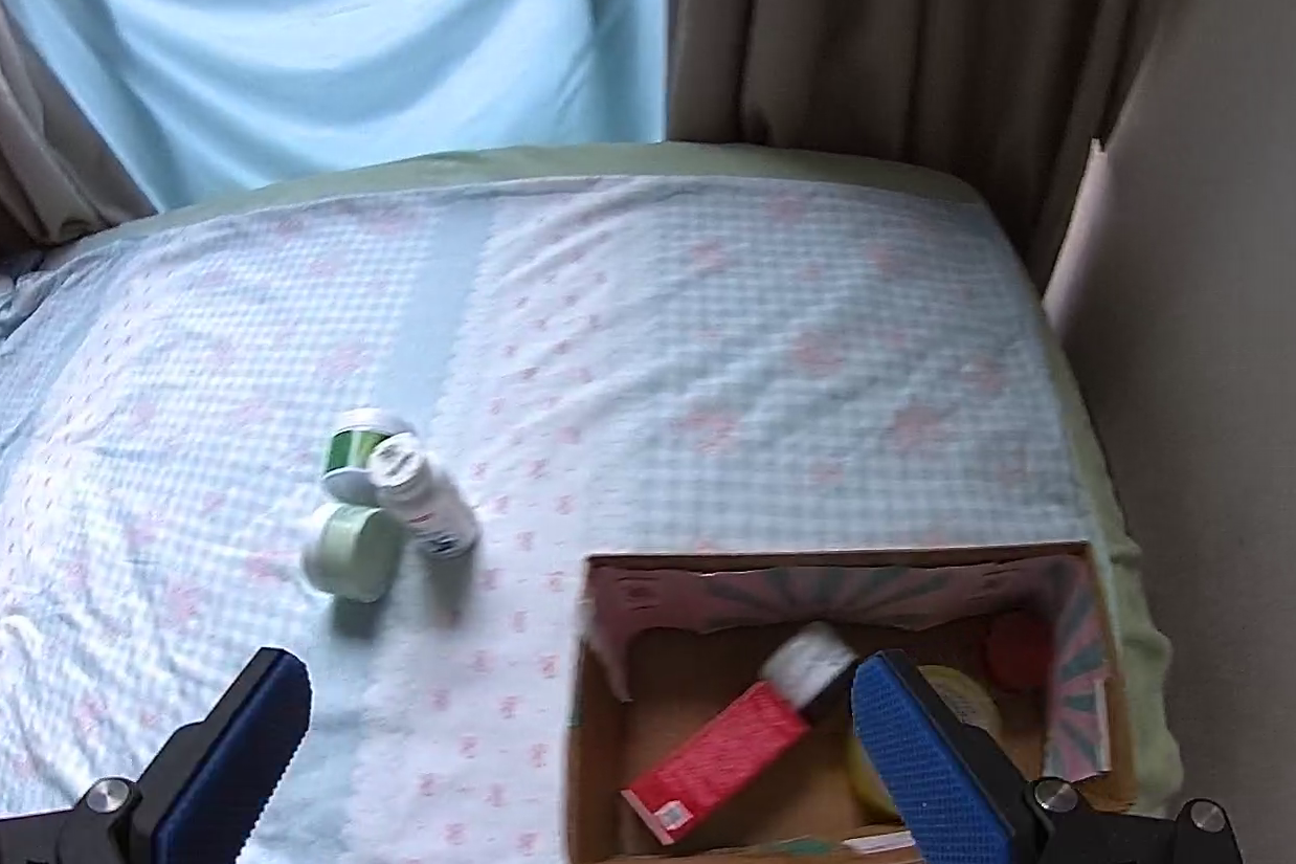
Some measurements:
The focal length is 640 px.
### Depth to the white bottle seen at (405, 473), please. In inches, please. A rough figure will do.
16 in

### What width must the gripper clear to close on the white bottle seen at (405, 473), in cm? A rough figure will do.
4 cm

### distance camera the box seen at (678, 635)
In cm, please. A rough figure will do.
41 cm

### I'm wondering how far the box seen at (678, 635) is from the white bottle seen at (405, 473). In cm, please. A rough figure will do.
20 cm

